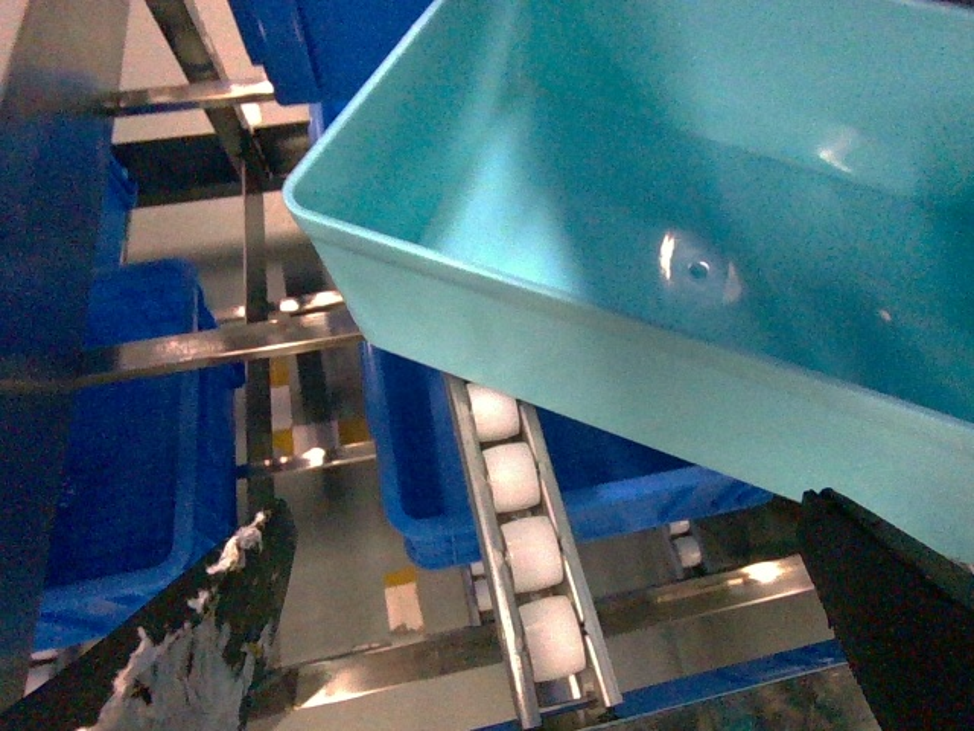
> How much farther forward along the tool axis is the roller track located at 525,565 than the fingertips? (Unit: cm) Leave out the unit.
10.3
